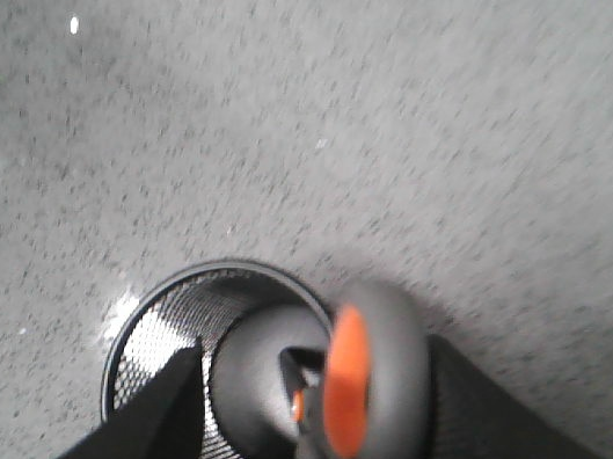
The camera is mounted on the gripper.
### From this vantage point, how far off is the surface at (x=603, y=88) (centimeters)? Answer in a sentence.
The estimated depth of the surface at (x=603, y=88) from the camera is 28.8 centimeters.

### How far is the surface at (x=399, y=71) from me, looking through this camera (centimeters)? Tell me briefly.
The surface at (x=399, y=71) is at a depth of 31.1 centimeters.

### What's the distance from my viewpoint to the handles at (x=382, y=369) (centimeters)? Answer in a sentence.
Seen from the camera, the handles at (x=382, y=369) lies at a depth of 10.4 centimeters.

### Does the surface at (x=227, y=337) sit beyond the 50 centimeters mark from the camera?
no

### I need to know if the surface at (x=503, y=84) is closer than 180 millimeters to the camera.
no

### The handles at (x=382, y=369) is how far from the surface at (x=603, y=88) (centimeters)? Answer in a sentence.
The direct distance between the surface at (x=603, y=88) and the handles at (x=382, y=369) works out to 24.9 centimeters.

